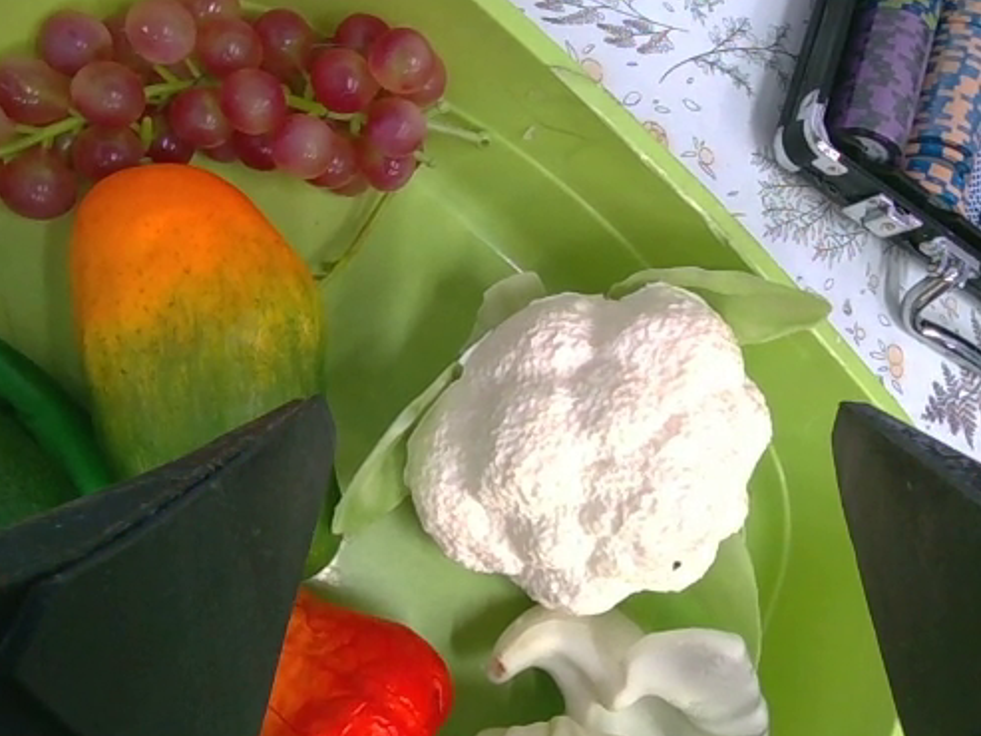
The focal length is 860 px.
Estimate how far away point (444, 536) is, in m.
0.260
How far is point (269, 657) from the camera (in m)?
0.122
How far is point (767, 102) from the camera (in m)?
0.398
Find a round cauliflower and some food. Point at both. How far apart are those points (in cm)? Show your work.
Round cauliflower: pixel (589, 442), depth ≈ 23.8 cm
Food: pixel (361, 691), depth ≈ 22.8 cm
Gap in the image plane ≈ 9.0 cm
Depth gap = 23.8 − 22.8 = 1.0 cm
Distance = √(gap in the image plane² + depth gap²) = √(9.0² + 1.0²) = 9.1 cm
